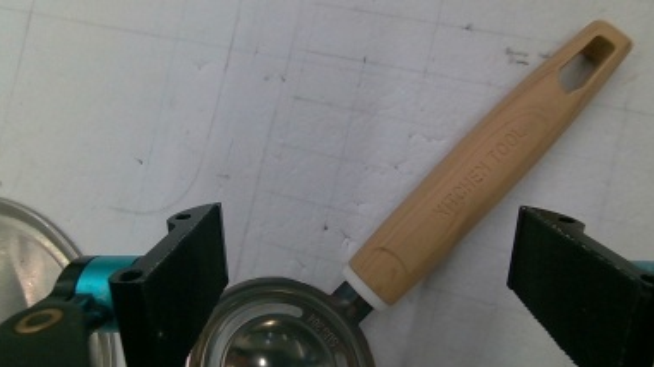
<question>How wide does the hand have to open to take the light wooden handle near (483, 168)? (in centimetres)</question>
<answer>I'd say 2.2 cm.</answer>
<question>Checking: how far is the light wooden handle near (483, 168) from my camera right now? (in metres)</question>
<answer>Estimated at 0.121 m.</answer>
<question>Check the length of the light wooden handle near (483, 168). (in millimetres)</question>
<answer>It measures roughly 121 mm.</answer>
